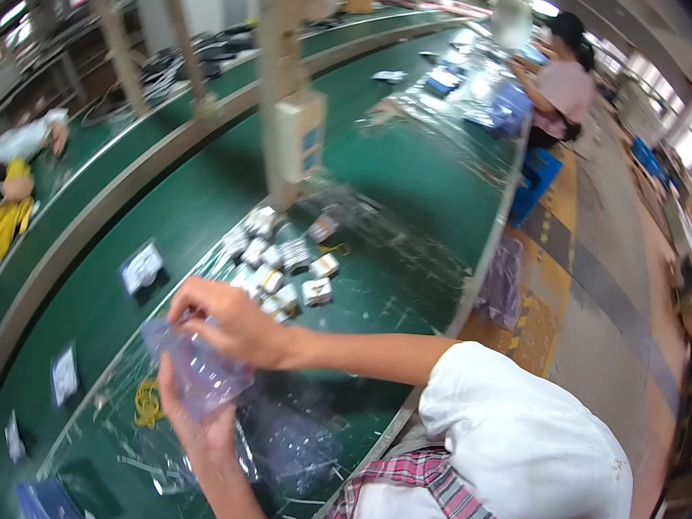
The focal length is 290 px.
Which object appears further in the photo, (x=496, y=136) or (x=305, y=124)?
(x=496, y=136)

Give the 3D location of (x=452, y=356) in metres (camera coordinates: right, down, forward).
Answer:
(0.125, 0.111, 0.305)

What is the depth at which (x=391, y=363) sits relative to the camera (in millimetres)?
303

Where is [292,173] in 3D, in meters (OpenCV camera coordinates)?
(-0.074, -0.121, 0.389)

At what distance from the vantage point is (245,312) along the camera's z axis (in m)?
0.245

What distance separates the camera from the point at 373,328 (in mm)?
443

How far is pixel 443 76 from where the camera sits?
833 millimetres

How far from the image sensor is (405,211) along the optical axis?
0.544m

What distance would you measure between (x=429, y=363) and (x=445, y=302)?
0.174 meters

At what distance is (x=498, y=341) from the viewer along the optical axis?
1221 millimetres

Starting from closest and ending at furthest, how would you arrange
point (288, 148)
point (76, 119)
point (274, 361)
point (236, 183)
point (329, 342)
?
point (274, 361), point (329, 342), point (288, 148), point (236, 183), point (76, 119)

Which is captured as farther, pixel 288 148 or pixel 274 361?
pixel 288 148

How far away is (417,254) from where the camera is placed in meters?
0.509

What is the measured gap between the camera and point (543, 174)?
1221 mm

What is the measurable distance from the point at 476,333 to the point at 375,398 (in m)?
0.912

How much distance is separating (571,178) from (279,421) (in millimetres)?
2584

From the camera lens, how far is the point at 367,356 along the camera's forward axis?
296 millimetres

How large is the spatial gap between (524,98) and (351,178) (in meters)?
0.764

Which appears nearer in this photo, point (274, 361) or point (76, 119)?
point (274, 361)

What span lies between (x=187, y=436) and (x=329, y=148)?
22.72 inches

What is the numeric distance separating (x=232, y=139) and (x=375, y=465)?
25.96 inches

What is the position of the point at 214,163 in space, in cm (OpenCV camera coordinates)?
(-27.8, -20.6, 54.3)

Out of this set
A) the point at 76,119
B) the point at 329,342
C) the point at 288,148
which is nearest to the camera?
the point at 329,342
